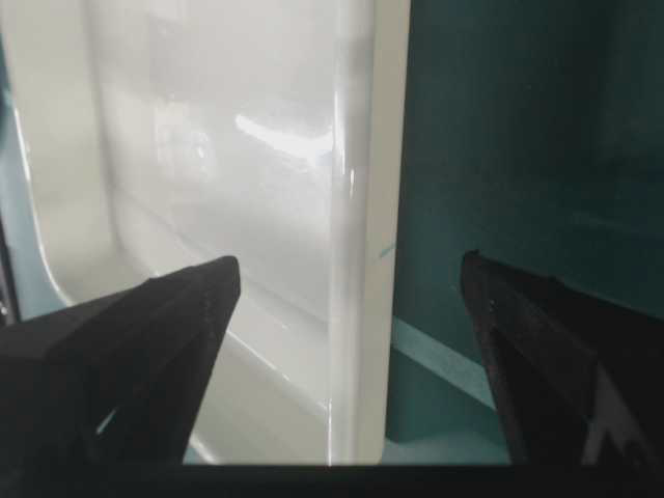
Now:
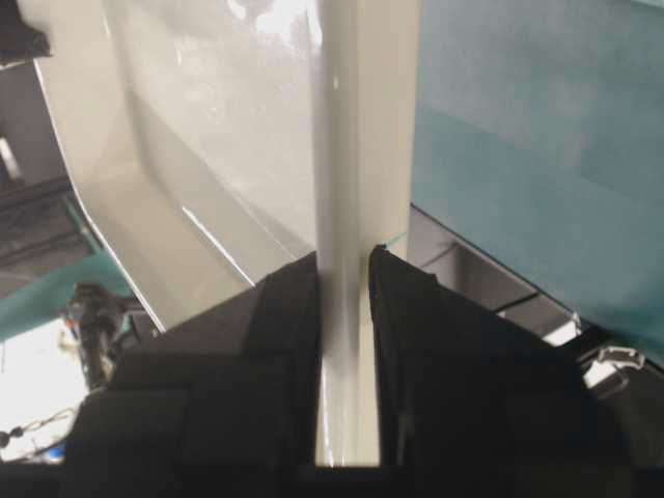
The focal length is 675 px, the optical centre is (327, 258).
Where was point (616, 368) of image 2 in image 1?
out of view
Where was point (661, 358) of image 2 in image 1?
out of view
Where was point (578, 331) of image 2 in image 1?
out of view
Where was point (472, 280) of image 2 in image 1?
out of view
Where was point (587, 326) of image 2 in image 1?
out of view
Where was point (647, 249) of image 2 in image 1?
out of view
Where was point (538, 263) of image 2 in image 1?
out of view
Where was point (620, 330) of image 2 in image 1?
out of view
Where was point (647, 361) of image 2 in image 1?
out of view
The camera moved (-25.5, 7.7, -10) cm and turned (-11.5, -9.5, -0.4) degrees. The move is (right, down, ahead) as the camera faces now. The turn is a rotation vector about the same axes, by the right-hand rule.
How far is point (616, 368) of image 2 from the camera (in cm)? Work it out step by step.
Same point in image 1: out of view, so can't triangulate
Depth by eye ≈ 62.7 cm
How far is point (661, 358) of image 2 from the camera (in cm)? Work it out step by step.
Same point in image 1: out of view, so can't triangulate
Depth by eye ≈ 57.8 cm
